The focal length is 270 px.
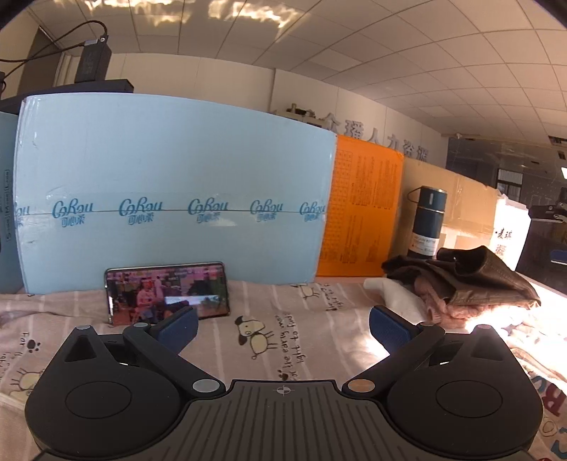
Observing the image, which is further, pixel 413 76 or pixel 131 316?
pixel 413 76

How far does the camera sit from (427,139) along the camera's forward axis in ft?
15.80

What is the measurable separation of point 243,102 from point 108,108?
3.86 metres

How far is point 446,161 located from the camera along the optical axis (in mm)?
4977

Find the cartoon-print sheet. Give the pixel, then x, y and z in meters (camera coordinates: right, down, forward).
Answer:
[276,301], at (-0.013, 0.087, 0.396)

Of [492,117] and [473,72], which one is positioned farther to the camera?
[492,117]

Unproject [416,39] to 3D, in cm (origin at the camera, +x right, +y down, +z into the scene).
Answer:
(130.8, -203.2, 179.0)

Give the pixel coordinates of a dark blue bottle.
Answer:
(427,222)

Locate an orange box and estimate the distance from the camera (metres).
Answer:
(361,216), 0.512 metres

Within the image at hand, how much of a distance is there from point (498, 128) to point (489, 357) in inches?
176.63

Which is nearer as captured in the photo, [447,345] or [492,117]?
[447,345]

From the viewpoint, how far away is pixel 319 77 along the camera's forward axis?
12.177 feet

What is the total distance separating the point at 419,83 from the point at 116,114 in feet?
12.39

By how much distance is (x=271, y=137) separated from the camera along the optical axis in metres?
0.34

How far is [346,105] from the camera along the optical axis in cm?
413.6

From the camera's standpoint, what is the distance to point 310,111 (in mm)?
3810

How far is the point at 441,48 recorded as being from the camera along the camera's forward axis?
173.6cm

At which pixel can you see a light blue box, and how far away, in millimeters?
(170, 199), 286 millimeters

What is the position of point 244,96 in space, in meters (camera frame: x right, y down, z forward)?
(-0.606, -2.189, 3.465)

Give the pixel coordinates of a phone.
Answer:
[167, 293]

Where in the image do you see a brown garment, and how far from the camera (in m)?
(475,277), 0.316 m

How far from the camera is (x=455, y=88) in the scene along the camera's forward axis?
2.39 meters

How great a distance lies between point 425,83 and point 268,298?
368.6cm
